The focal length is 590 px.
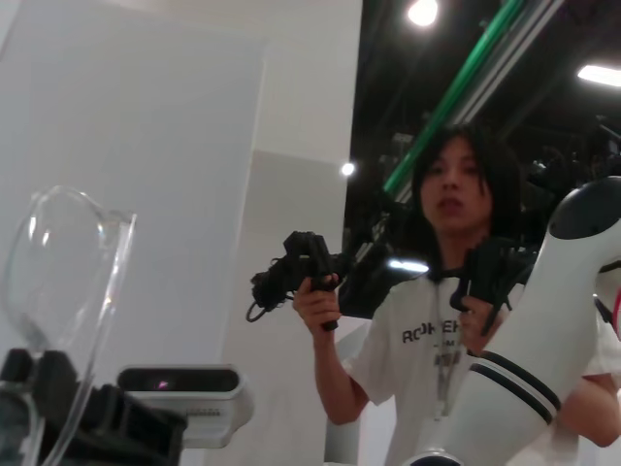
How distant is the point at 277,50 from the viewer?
2056 millimetres

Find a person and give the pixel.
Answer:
[448, 290]

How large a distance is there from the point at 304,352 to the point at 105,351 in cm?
102.8

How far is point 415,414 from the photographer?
1117 millimetres

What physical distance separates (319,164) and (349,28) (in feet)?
1.87

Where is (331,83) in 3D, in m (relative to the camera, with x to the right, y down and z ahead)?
(0.095, -0.527, 2.058)

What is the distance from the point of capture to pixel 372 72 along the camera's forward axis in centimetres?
384.9

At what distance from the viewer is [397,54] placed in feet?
12.10

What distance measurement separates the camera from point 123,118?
0.89 meters

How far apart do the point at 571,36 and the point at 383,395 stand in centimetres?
261.0

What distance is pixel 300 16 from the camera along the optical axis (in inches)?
83.94

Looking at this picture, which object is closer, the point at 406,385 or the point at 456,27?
the point at 406,385

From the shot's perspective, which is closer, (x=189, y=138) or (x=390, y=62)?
(x=189, y=138)

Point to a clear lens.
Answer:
[60,260]

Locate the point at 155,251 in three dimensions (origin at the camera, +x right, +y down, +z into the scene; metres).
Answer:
(-0.207, 0.023, 0.828)

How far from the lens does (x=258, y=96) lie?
970mm

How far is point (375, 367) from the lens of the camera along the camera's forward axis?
1.21 m

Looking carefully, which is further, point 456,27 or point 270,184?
point 456,27

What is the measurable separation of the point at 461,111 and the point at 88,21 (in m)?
2.52
